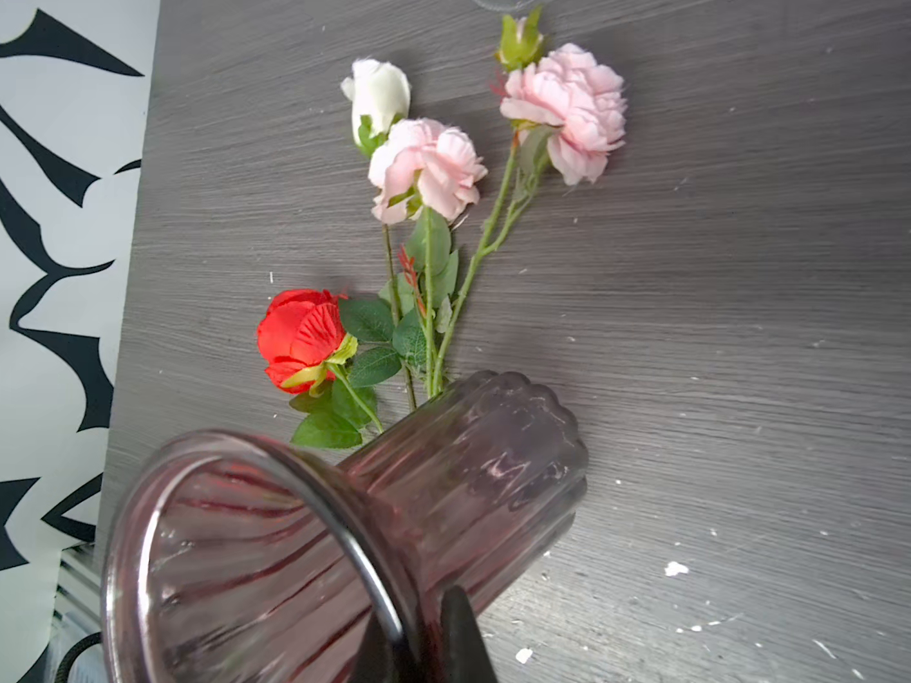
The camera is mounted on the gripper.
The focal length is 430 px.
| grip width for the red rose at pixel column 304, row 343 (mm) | 61 |
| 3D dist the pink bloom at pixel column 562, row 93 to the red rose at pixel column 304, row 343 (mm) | 217 |
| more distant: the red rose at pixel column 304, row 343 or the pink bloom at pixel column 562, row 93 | red rose |
